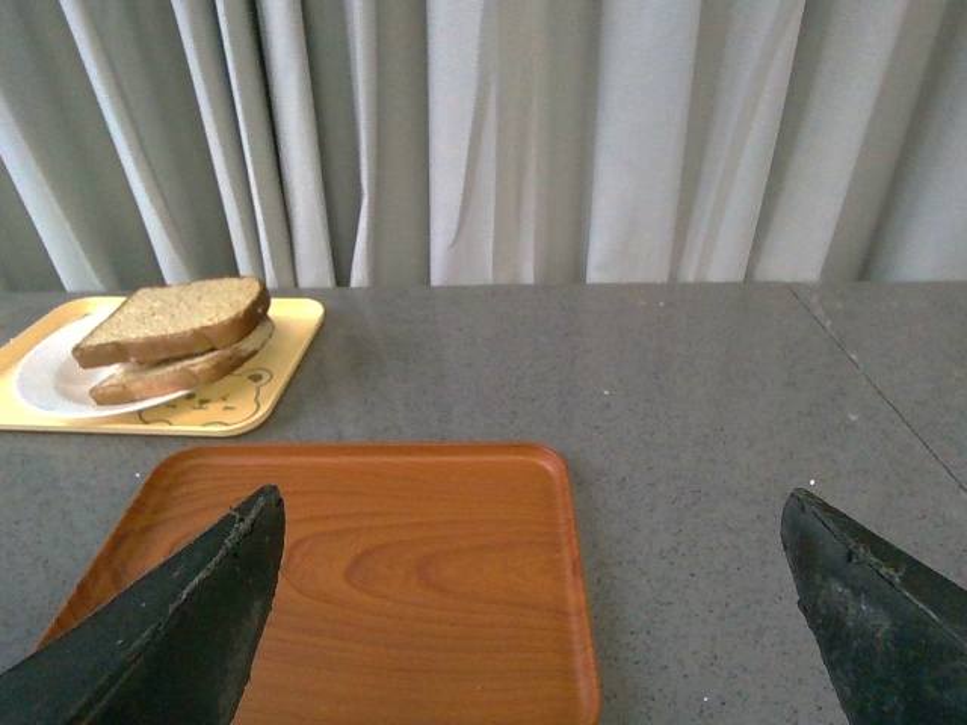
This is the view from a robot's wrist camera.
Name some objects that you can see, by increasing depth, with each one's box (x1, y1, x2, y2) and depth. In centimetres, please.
1. brown wooden tray: [45, 444, 600, 725], 36.5 cm
2. bread slice: [89, 319, 273, 405], 48.5 cm
3. bread slice: [73, 276, 270, 369], 49.8 cm
4. yellow tray: [0, 296, 325, 437], 52.5 cm
5. white plate: [14, 310, 186, 418], 55.7 cm
6. gray curtain: [0, 0, 967, 290], 61.5 cm

